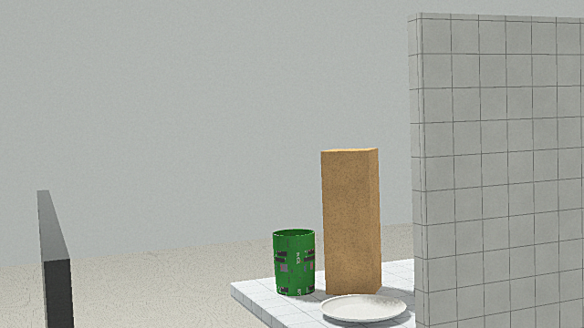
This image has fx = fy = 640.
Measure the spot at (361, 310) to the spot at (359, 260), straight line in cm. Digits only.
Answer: 11.2
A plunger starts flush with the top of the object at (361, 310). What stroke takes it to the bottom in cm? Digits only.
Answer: 1.0
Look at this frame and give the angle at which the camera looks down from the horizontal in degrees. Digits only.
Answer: 4
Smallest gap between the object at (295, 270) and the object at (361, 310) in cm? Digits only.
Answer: 8.4
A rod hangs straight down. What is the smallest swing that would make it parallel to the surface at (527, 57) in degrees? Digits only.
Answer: 0
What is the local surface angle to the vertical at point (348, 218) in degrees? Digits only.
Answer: 0
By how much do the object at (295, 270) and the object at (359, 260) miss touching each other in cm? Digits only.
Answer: 2.2
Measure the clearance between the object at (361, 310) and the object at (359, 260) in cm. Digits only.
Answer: 3.1
